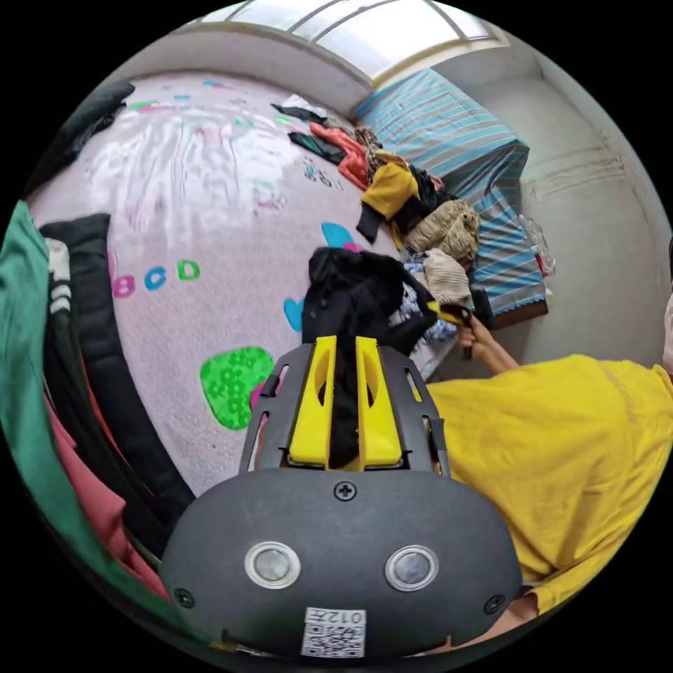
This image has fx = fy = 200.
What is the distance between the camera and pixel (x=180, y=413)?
approximately 19.3 centimeters
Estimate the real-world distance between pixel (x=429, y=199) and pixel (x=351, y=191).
approximately 43.1 centimeters
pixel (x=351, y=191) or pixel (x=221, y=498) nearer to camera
pixel (x=221, y=498)
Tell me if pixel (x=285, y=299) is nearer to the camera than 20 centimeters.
no
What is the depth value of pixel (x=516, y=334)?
approximately 110.0 centimeters
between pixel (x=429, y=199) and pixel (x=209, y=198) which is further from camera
pixel (x=429, y=199)
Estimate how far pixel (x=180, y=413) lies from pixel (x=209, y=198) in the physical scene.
approximately 38.6 centimeters
